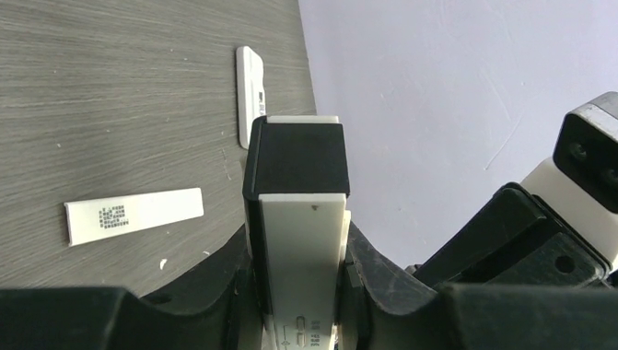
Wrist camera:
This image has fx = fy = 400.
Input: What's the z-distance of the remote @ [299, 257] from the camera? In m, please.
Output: 0.096
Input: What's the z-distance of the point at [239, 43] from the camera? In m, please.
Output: 0.524
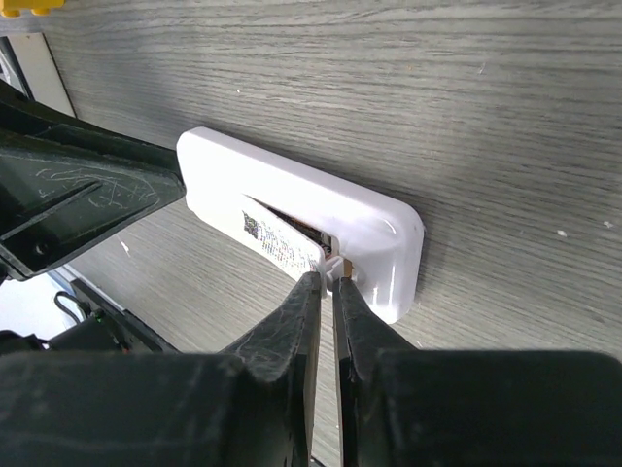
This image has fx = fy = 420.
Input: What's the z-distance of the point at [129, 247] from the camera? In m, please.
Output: 0.368
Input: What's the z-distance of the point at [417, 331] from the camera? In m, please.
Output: 0.172
